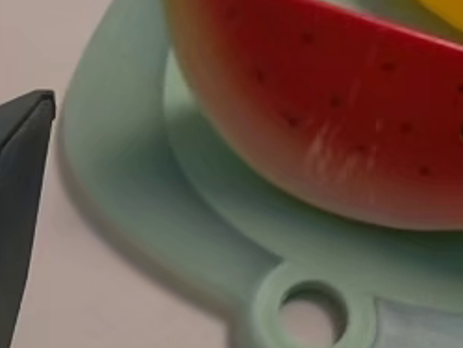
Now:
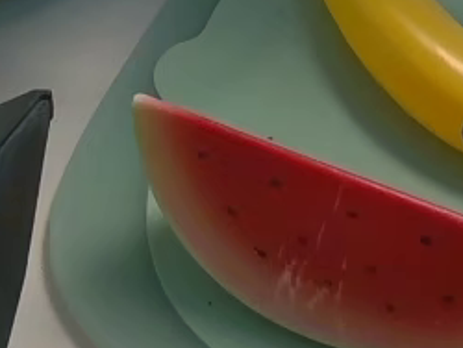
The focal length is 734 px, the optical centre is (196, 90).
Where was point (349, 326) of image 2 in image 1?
[380, 194]
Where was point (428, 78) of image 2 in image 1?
out of view
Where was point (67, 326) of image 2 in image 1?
[85, 214]
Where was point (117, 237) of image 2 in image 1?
[134, 128]
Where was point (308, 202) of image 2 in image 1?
[341, 56]
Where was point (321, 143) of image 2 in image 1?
hidden
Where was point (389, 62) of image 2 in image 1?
out of view
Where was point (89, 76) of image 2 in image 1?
out of view
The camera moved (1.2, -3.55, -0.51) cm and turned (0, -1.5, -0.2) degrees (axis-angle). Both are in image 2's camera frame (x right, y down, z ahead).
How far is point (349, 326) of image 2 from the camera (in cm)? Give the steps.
In image 1: (380, 194)
Lens distortion: small
Without the rotation = (380, 194) rotated by (0, 1.5, 0.2) degrees = (400, 195)
Parallax in y = 195 - 326 = -131 px
Pixels from centre = 195 - 90 = 105 px
Depth = (focal length * move down - pixels from centre * move ahead) / parallax = (734 * (-3.55) - 105 * (-0.51)) / (-131) = (-2605.7 - (-53.55)) / (-131) = -2552.15 / (-131) = 19.5 cm
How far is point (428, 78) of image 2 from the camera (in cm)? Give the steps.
In image 1: out of view, so can't triangulate
Depth by eye: about 23.8 cm
